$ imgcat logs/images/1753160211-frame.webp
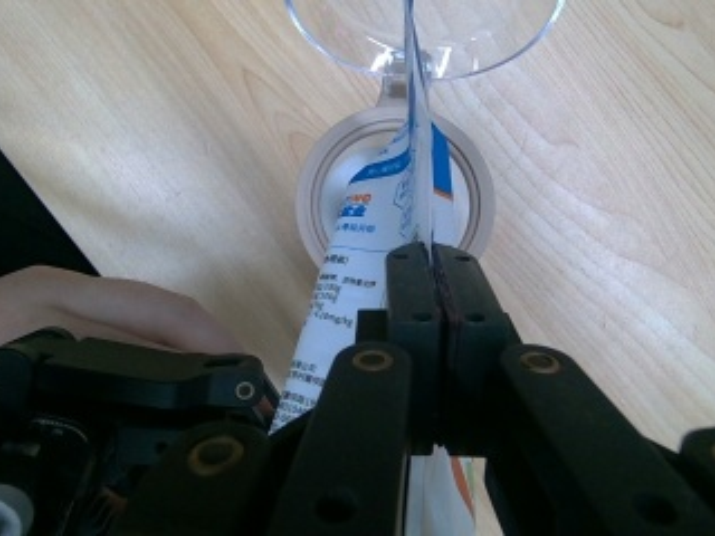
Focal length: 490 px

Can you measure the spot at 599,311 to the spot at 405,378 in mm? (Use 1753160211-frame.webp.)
It's about 254 mm.
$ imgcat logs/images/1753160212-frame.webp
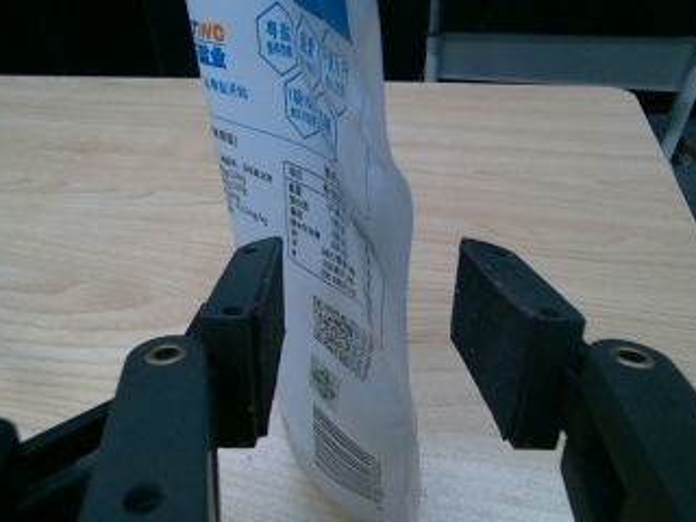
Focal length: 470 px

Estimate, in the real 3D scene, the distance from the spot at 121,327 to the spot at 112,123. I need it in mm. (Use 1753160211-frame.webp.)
About 168 mm apart.
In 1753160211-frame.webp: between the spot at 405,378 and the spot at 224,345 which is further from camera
The spot at 224,345 is the farther one.
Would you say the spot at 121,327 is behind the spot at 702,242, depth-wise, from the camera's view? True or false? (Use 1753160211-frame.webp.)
false
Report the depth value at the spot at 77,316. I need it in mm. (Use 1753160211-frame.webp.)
The spot at 77,316 sits about 170 mm away.
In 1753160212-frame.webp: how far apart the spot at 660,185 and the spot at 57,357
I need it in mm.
Looks like 351 mm.
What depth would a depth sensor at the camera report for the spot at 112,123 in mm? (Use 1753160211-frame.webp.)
The spot at 112,123 sits about 289 mm away.
